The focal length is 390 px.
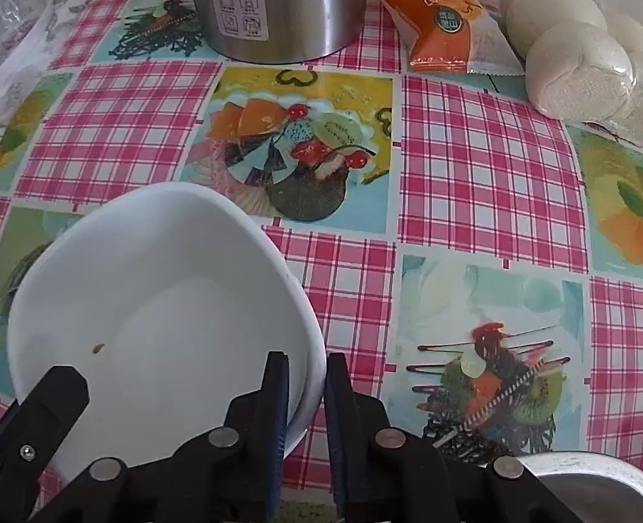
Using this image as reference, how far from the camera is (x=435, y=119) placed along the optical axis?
8.64 inches

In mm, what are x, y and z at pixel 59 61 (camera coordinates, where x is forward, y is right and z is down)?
(242, -223, -175)

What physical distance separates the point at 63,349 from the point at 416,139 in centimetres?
21.3

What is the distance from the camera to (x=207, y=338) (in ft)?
0.547

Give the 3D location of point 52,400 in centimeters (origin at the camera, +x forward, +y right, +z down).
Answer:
(9.6, -8.7, 4.5)

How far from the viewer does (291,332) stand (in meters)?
0.126

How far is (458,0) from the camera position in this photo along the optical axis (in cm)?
20.7

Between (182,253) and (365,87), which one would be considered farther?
(365,87)

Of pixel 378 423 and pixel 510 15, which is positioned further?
pixel 510 15

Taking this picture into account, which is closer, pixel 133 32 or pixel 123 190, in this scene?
pixel 123 190

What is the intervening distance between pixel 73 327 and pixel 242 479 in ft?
0.378

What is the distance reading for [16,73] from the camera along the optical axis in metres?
0.242

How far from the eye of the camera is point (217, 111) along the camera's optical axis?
21.8cm

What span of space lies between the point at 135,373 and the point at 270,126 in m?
0.153

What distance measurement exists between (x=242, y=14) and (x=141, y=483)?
239 millimetres

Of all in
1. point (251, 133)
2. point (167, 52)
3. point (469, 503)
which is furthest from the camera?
point (167, 52)

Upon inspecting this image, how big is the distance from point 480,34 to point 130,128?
237 mm

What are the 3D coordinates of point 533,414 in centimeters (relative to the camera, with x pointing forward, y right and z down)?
(16.3, 10.9, 7.7)

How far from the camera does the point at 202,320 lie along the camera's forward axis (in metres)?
0.169

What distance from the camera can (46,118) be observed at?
0.712ft

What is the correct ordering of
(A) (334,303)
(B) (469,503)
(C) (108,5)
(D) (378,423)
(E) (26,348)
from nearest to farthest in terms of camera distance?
(B) (469,503)
(D) (378,423)
(E) (26,348)
(A) (334,303)
(C) (108,5)

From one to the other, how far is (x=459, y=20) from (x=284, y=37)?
0.115 metres

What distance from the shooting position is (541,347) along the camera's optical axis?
17.5 cm
